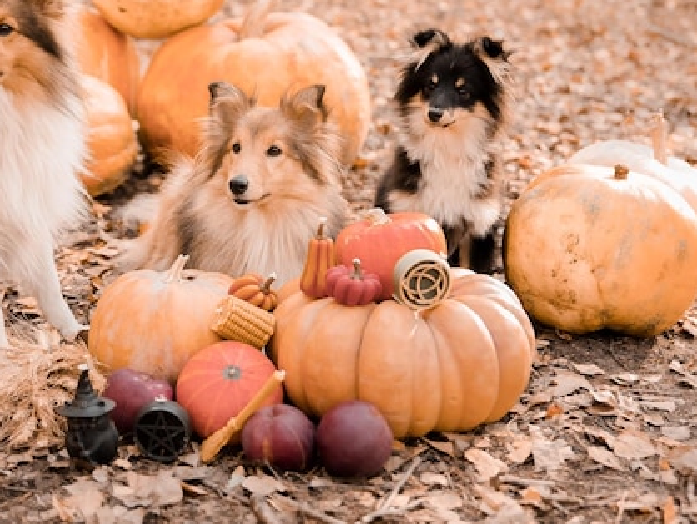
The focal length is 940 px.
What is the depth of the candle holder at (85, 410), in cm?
338.1
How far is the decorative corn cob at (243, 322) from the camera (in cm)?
377.0
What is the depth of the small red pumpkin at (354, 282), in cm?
364.8
